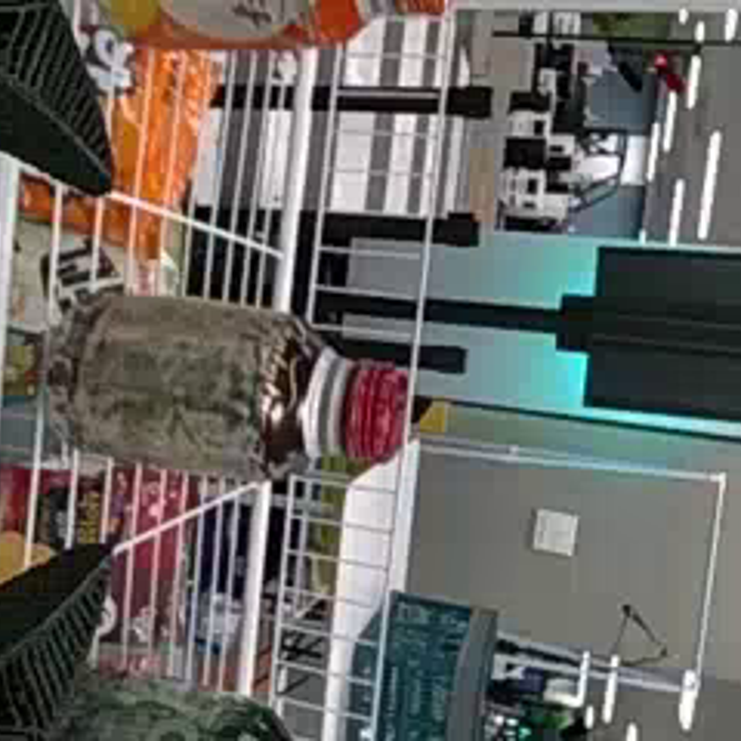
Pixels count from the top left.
how wide the red-capped bottle is?
=> 0.061 metres
Whats the length of the red-capped bottle
=> 0.131 metres
